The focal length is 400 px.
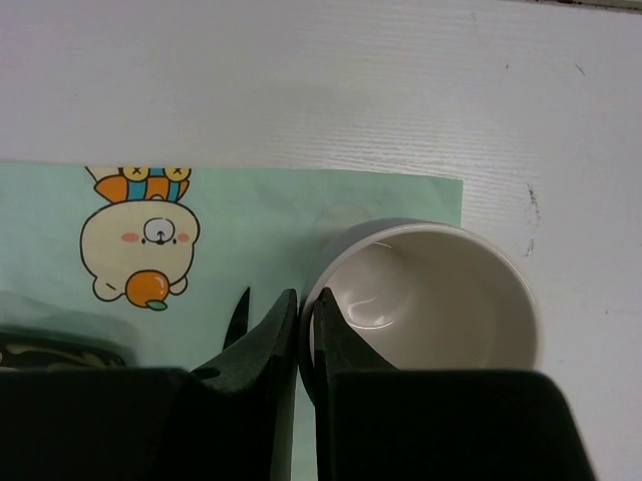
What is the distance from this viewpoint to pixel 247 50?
23.5 centimetres

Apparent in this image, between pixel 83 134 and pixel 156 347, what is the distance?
135 mm

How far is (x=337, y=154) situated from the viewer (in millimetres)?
241

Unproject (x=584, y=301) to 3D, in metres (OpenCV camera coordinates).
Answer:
(0.170, 0.037, 0.255)

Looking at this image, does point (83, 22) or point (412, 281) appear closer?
point (412, 281)

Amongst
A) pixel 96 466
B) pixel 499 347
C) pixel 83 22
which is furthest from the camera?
pixel 83 22

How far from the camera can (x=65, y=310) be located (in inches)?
9.36

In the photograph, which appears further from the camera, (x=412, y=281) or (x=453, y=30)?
(x=453, y=30)

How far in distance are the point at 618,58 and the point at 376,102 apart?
15.6 cm

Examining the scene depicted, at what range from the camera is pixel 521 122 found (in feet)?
0.806

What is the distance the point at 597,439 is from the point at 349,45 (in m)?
0.302

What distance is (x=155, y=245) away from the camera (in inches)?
9.39

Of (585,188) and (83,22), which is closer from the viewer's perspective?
(83,22)

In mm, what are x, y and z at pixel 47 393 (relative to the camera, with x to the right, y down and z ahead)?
(-23, 12, 32)

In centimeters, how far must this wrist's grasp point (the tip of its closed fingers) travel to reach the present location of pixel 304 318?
2.7

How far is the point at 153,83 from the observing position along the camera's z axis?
23.3 centimetres

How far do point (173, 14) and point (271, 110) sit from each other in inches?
3.17

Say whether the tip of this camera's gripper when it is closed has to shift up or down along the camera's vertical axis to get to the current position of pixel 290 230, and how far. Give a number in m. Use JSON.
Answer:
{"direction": "up", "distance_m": 0.027}

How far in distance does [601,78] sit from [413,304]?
0.191m

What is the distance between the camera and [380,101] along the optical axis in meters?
0.240

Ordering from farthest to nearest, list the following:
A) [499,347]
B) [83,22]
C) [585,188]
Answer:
1. [585,188]
2. [83,22]
3. [499,347]

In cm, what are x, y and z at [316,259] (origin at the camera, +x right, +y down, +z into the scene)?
(-0.4, 0.9, 24.2)

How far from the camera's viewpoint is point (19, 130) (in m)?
0.231

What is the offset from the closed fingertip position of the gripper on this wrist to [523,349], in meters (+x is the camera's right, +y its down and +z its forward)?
(0.087, 0.024, 0.012)

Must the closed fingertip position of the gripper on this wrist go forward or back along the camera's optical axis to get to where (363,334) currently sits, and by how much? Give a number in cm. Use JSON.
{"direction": "forward", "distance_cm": 6.4}

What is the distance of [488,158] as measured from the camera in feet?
0.806

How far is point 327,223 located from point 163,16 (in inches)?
6.17
